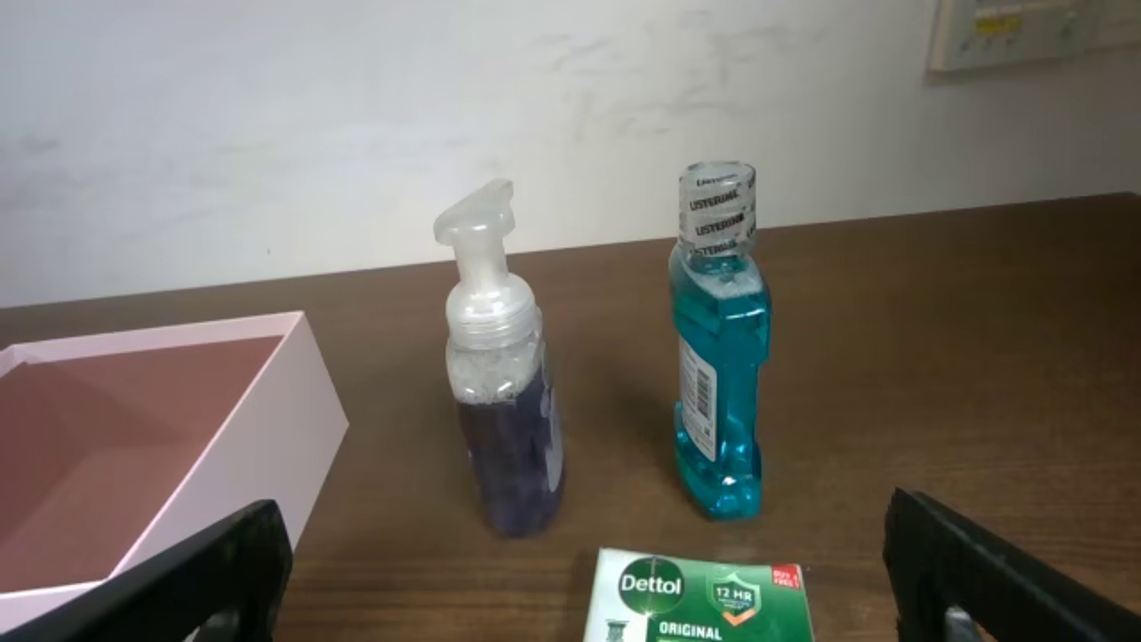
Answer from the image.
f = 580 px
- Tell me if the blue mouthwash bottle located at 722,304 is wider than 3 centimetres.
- yes
